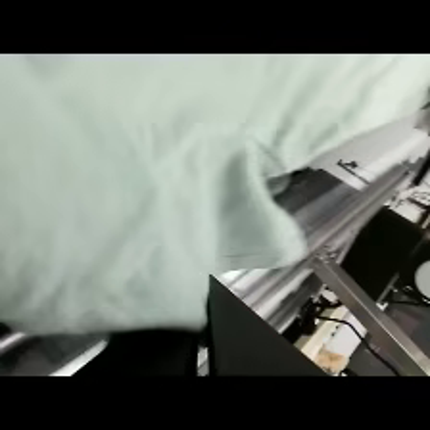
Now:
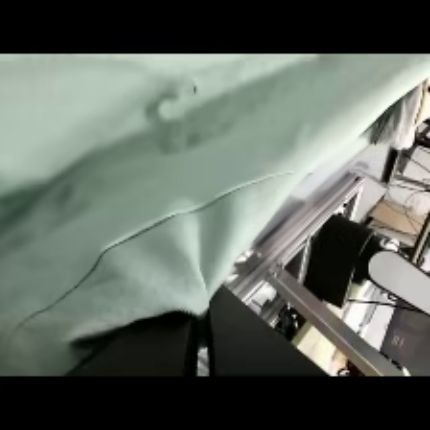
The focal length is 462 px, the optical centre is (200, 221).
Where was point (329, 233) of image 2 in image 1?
[375, 226]
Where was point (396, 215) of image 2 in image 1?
hidden
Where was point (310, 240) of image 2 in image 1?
[355, 231]
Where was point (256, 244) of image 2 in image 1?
[307, 223]
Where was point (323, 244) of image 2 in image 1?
[366, 238]
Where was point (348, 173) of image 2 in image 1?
[400, 164]
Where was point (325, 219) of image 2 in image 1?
[374, 210]
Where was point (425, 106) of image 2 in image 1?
out of view
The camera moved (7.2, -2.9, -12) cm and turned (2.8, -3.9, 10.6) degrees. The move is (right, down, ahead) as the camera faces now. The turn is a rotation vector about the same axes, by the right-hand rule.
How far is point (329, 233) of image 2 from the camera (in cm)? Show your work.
Same point in image 1: (375, 226)
Lens distortion: small
Without the rotation = (375, 226) rotated by (-2.8, 3.9, -10.6) degrees = (412, 213)
Shift in x = 412 - 329 = 83 px
Pixels from centre = 412 - 200 = 212 px
Depth = (focal length * move right - pixels from centre * move ahead) / shift = (462 * 7.2 - 212 * (-12)) / 83 = (3326.4 - (-2544)) / 83 = 5870.4 / 83 = 70.7 cm
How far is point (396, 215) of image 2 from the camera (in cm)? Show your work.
Same point in image 1: hidden, so can't triangulate
Estimated depth: about 309.0 cm
